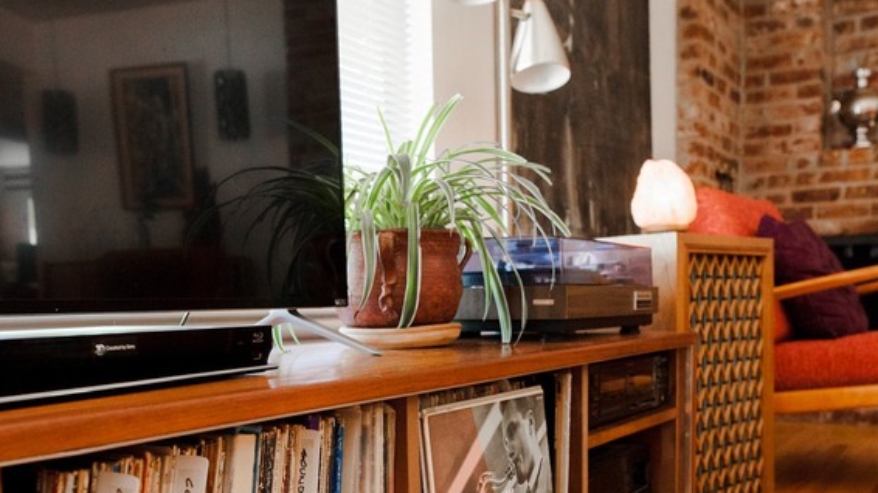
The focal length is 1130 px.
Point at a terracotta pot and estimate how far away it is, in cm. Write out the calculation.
Position in the image: (396, 279)
Endpoints: (340, 309), (456, 264)
Apparent size = √((456 − 340)² + (309 − 264)²) = 124 px
Actual size ≈ 20.3 cm
Depth = focal length × actual size ÷ apparent size = 1130 × 20.3 ÷ 124 = 185.0 cm
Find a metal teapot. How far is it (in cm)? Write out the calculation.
Position in the image: (861, 109)
Endpoints: (858, 148), (864, 68)
Apparent size = √((864 − 858)² + (148 − 68)²) = 80 px
Actual size ≈ 26.2 cm
Depth = focal length × actual size ÷ apparent size = 1130 × 26.2 ÷ 80 = 370.1 cm
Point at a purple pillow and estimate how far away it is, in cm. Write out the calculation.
Position in the image: (804, 267)
Endpoints: (768, 216), (844, 335)
Apparent size = √((844 − 768)² + (335 − 216)²) = 141 px
Actual size ≈ 34.4 cm
Depth = focal length × actual size ÷ apparent size = 1130 × 34.4 ÷ 141 = 275.7 cm
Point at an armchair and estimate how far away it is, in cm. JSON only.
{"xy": [863, 349], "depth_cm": 260.8}
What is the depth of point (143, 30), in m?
1.390
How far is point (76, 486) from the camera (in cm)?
122.3
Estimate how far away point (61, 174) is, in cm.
131.7
